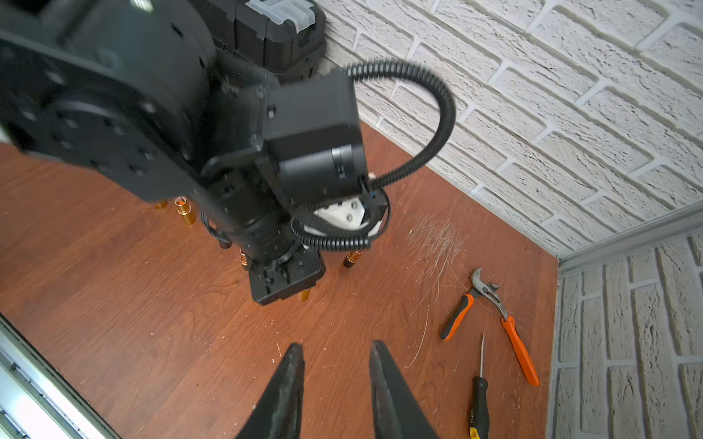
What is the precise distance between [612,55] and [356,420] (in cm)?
65.5

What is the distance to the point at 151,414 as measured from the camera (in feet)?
0.999

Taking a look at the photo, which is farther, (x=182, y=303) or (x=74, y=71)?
(x=182, y=303)

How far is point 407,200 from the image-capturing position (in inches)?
23.17

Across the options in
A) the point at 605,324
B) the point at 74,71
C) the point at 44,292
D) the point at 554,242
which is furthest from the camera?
the point at 554,242

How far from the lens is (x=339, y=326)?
41.9cm

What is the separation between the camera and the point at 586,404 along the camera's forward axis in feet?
1.521

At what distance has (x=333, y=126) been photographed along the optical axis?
0.124 metres

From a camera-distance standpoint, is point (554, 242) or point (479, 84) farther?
point (554, 242)

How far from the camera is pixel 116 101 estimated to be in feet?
0.298

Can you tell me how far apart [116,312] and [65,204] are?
193 mm

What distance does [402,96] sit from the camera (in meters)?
0.620

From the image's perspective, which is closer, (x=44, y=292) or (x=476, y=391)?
(x=44, y=292)

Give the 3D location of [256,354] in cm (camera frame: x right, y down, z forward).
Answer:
(-14.3, 18.7, 36.6)

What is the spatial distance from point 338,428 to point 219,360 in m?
0.192

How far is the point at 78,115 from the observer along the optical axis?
87 mm

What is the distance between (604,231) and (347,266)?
1.906ft

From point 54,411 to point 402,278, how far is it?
19.96 inches

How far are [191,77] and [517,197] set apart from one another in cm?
71.1

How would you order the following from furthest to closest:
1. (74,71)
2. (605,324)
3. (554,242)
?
1. (554,242)
2. (605,324)
3. (74,71)

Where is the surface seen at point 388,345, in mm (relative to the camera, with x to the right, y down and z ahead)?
(61, 199, 429)

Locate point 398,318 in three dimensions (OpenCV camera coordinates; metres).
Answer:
(0.082, 0.166, 0.456)

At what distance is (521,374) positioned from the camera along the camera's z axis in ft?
1.564
